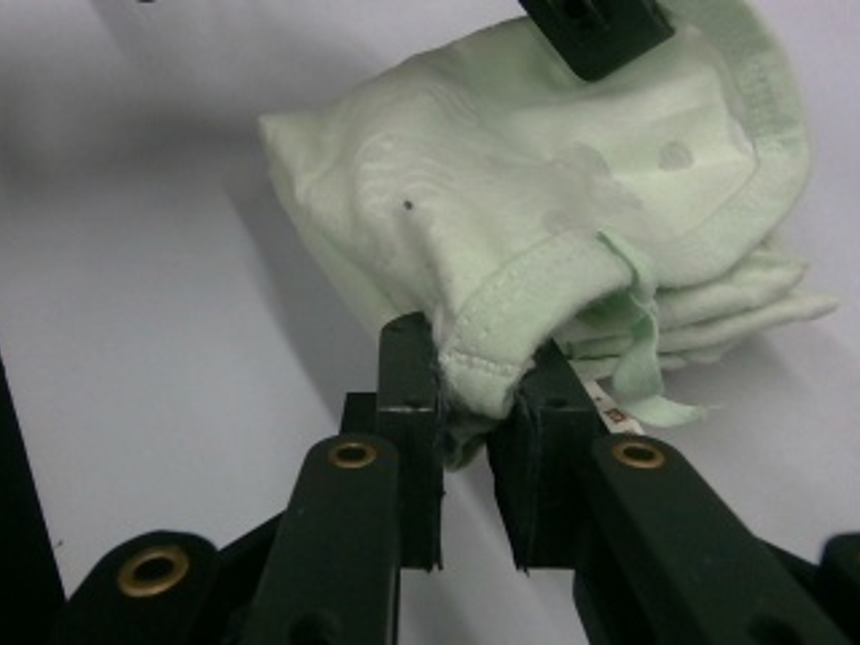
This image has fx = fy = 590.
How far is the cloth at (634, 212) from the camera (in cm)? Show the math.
Real span ≈ 9.8 cm
Edges: (332, 280), (807, 174)
Apparent span = √((807 − 332)² + (280 − 174)²) = 487 px
Depth = focal length × real span / apparent span = 590 × 9.8 / 487 = 11.9 cm
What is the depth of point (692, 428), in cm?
14.2
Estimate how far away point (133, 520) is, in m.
0.130
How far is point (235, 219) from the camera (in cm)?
17.8
